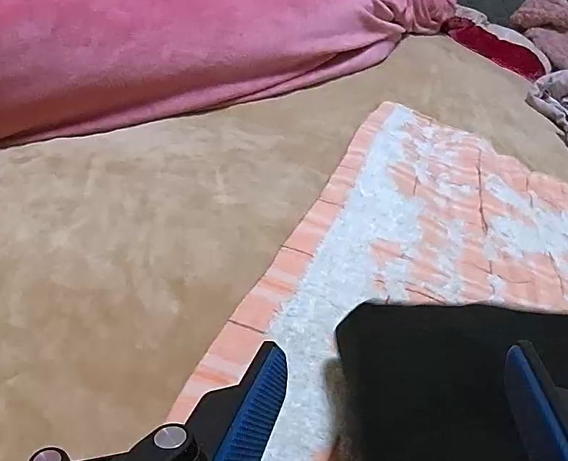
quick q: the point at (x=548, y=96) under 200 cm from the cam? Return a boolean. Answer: True
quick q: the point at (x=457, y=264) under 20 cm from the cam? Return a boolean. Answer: False
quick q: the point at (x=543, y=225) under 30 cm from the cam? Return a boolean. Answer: False
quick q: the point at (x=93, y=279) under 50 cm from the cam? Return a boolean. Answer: True
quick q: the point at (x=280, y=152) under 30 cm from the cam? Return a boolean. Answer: False
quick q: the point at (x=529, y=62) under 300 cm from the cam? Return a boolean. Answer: True
